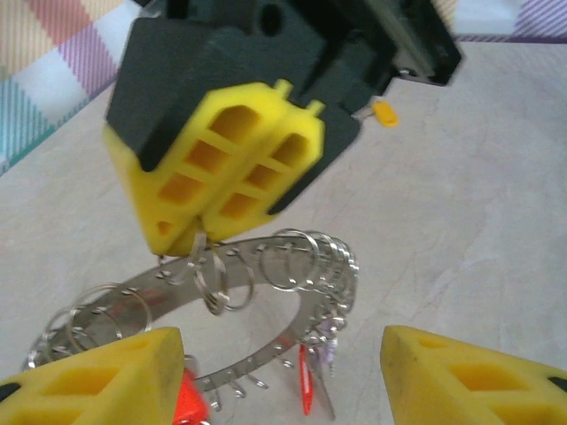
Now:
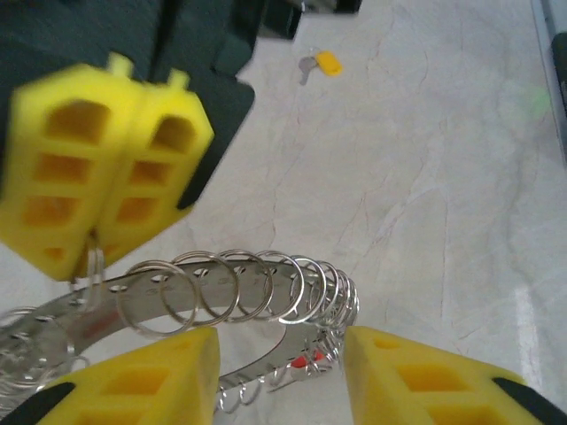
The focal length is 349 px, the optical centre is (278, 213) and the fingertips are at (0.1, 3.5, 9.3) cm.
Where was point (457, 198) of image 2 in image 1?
[515, 273]
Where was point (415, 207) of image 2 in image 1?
[468, 275]
